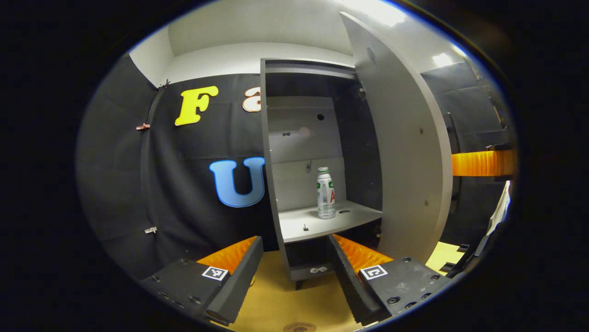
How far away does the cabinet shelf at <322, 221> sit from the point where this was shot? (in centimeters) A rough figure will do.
~53 cm.
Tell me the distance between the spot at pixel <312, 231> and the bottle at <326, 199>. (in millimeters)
~145 mm.
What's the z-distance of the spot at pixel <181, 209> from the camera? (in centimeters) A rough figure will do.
~69 cm.
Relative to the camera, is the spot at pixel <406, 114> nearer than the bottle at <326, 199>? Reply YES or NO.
YES.
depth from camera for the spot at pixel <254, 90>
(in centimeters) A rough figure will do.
~89 cm.
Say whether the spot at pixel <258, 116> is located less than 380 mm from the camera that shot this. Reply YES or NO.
NO.
